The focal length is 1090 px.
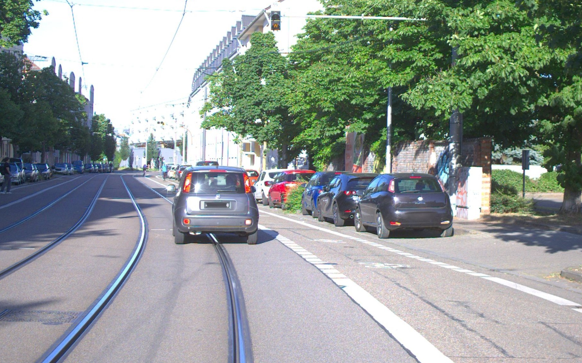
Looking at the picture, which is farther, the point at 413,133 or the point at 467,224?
the point at 413,133

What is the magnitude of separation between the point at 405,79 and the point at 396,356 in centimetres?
2521

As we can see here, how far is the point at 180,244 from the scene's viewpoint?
20972mm

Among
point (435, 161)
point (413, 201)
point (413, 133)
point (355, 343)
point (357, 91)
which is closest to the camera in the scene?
point (355, 343)

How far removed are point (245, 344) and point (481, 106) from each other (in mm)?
20466

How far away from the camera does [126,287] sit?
13.7 meters

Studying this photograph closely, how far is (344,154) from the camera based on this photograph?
4805 cm

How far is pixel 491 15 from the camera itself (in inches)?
1000

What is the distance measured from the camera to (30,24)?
34.2 m

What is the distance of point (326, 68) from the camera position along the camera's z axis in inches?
1978

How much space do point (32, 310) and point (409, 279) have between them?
560 centimetres

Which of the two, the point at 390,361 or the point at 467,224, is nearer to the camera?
the point at 390,361

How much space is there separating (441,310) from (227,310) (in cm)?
228

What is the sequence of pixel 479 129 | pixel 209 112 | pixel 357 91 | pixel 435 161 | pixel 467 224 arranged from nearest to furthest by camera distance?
pixel 467 224 → pixel 479 129 → pixel 435 161 → pixel 357 91 → pixel 209 112

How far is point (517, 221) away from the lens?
27.6 m

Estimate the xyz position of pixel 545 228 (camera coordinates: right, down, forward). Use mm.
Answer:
(5932, 1092, 25408)

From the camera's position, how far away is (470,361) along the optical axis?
8.46m

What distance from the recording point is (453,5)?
2630 cm

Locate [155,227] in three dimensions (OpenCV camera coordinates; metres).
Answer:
(-3.30, 1.11, 26.62)

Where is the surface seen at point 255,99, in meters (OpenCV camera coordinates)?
(-1.68, -3.90, 52.15)

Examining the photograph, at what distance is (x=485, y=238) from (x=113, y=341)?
49.9ft

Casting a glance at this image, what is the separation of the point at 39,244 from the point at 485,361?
1312cm

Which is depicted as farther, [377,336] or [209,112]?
[209,112]
